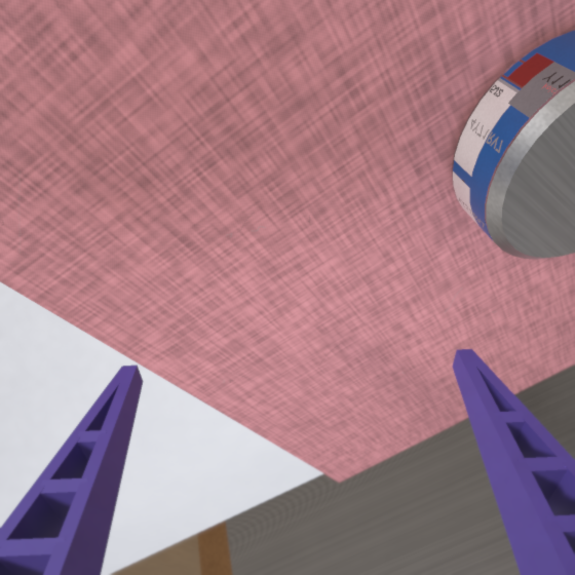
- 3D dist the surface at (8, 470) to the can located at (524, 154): 31 centimeters
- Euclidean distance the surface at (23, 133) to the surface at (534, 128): 17 centimeters
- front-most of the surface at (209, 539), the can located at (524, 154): The can located at (524, 154)
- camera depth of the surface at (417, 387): 32 centimeters
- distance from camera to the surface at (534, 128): 16 centimeters
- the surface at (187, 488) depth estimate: 34 centimeters
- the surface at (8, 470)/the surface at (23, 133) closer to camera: The surface at (23, 133)
